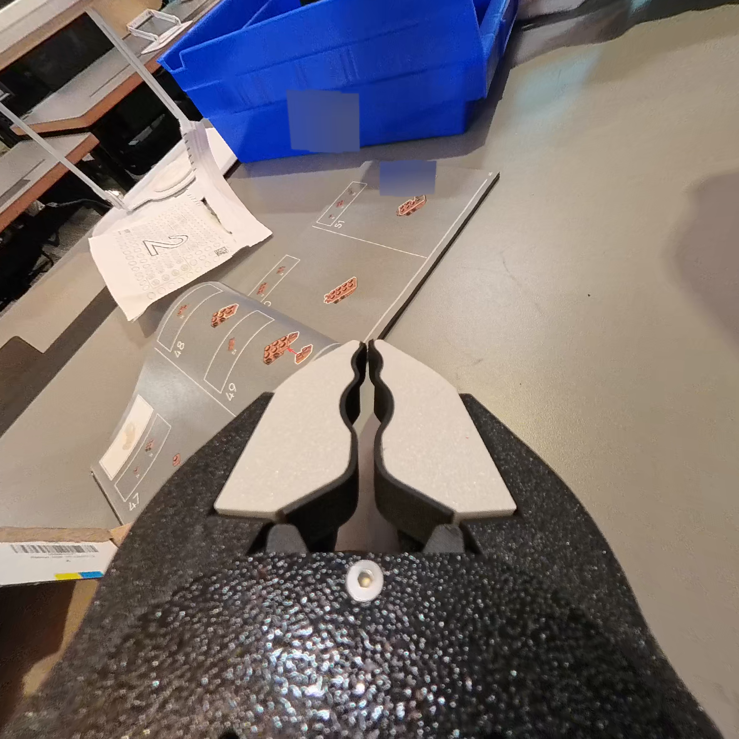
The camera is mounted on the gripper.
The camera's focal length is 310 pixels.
> Which sits in front relative to the camera, the white paper bag @ (168, 248) or the cardboard box @ (52, 555)?
The cardboard box
> I need to know: is the grey table @ (580, 320) over 3 in from the camera?
Yes
> camera to the blue bin @ (340, 68) distance pls
Give it in inches.
~9.8 in
